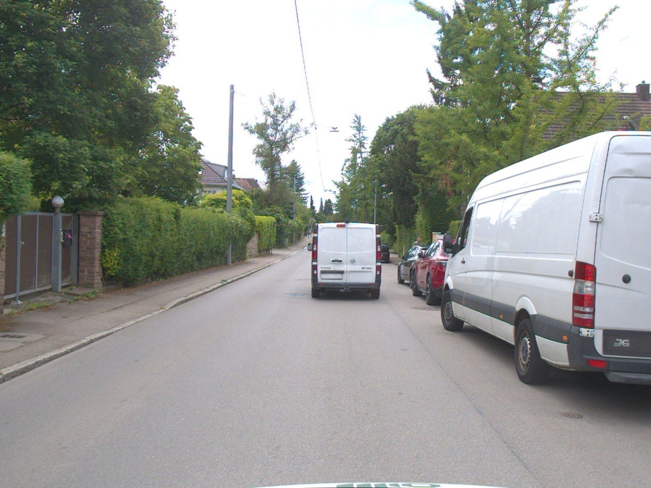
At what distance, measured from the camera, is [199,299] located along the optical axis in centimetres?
1762

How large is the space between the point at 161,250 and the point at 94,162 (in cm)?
543

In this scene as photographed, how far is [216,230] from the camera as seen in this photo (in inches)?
1156

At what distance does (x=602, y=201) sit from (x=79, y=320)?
946 cm

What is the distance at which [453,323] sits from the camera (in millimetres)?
11563

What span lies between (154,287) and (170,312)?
4906 mm

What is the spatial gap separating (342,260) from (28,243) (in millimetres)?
7069

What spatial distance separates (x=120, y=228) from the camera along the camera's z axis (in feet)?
53.9

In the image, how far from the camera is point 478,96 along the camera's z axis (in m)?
23.7

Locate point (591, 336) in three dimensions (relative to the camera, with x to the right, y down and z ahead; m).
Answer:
(2.44, 0.81, 5.92)

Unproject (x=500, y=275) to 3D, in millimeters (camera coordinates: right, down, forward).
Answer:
(2311, 402, 8576)

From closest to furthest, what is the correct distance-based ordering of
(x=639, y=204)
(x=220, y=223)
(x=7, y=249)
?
(x=639, y=204) → (x=7, y=249) → (x=220, y=223)

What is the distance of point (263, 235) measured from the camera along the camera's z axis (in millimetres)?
52669

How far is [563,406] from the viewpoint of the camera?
6.28 metres

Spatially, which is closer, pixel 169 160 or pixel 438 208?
pixel 169 160

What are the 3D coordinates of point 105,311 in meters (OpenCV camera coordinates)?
(-4.48, 1.32, 13.66)

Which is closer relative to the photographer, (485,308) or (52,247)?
(485,308)

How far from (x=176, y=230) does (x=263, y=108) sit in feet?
188

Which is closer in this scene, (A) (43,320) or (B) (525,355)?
(B) (525,355)

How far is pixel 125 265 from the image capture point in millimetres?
17099

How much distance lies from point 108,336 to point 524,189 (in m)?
7.04

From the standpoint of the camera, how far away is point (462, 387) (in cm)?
694

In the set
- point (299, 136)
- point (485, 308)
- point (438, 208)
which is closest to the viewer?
point (485, 308)
